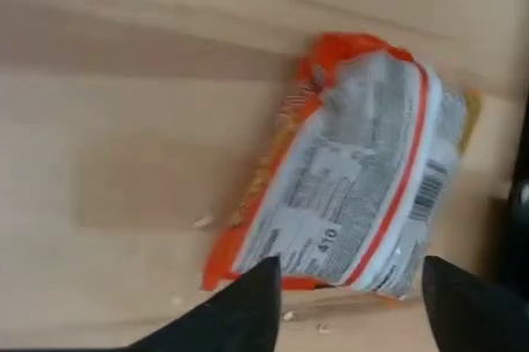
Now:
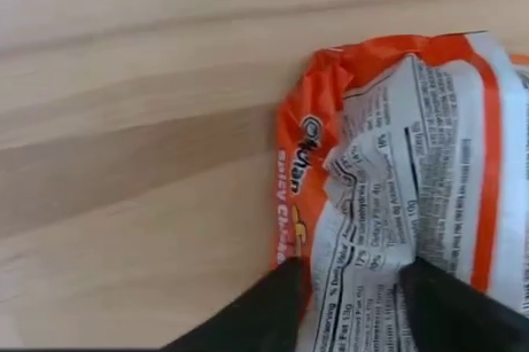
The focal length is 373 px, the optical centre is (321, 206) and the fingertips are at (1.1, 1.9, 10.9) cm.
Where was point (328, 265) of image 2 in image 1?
[308, 145]
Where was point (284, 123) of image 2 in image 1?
[301, 66]
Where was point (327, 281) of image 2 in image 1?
[304, 153]
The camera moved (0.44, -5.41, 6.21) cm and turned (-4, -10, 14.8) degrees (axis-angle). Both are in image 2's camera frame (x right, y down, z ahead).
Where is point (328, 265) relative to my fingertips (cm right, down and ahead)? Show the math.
In image 1: (308, 145)
Lens distortion: small
Without the rotation = (308, 145) rotated by (4, 10, -14.8) degrees = (354, 115)
Shift in y = 115 - 265 = -150 px
Pixels from centre = 115 - 206 = -91 px
Depth = (focal length × move down - pixels from centre × move ahead) / shift = (373 × (-5.41) - (-91) × 6.21) / (-150) = (-2017.93 - (-565.11)) / (-150) = -1452.82 / (-150) = 9.7 cm
Right of the camera = (x - centre x) × depth / focal length = (328 - 321) × 9.7 / 373 = 0.2 cm
Down from the camera = (y - centre y) × depth / focal length = (265 - 206) × 9.7 / 373 = 1.5 cm
From the fingertips = (right, down, depth) - fingertips = (0.2, 1.5, 9.7) - (1.1, 1.9, 10.9) = (-0.9, -0.4, -1.2) cm
Would closing now pinch that exact spot? yes
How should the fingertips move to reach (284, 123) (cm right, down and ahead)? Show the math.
In image 1: (301, 66)
Lens distortion: small
Without the rotation = (301, 66) rotated by (4, 10, -14.8) degrees = (326, 38)
Shift in y = 38 - 123 = -85 px
Pixels from centre = 38 - 206 = -168 px
Depth = (focal length × move down - pixels from centre × move ahead) / shift = (373 × (-5.41) - (-168) × 6.21) / (-85) = (-2017.93 - (-1043.28)) / (-85) = -974.65 / (-85) = 11.5 cm
Right of the camera = (x - centre x) × depth / focal length = (284 - 321) × 11.5 / 373 = -1.1 cm
Down from the camera = (y - centre y) × depth / focal length = (123 - 206) × 11.5 / 373 = -2.6 cm
From the fingertips = (right, down, depth) - fingertips = (-1.1, -2.6, 11.5) - (1.1, 1.9, 10.9) = (-2.2, -4.5, 0.6) cm
Would closing now pinch that exact spot? no
